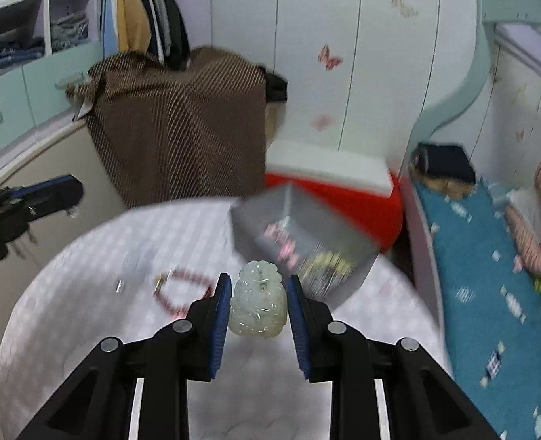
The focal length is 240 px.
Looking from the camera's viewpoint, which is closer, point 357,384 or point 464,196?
point 357,384

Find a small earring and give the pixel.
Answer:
[120,286]

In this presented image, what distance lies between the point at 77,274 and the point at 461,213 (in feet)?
4.154

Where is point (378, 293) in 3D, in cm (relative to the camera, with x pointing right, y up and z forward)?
(13.0, -8.7, 26.4)

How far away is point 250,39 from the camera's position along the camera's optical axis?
100.4 centimetres

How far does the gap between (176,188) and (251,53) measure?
2.886 feet

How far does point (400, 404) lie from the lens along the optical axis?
0.049 m

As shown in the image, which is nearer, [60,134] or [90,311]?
[90,311]

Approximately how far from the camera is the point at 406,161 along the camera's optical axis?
1.177 m

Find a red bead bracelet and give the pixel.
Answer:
(179, 291)

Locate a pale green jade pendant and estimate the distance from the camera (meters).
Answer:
(258, 303), 0.115 meters

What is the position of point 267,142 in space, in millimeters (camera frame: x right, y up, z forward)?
(-11, 411, 1265)

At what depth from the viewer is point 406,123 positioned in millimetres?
1070

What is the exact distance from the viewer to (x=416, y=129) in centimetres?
105.2

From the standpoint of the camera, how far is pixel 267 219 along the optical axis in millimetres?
257

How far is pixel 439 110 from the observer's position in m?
0.938

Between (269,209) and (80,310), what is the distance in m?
0.268

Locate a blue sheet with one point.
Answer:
(488, 299)

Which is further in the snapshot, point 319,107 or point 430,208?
point 319,107

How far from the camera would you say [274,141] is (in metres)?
1.315

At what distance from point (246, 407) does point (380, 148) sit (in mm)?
1335
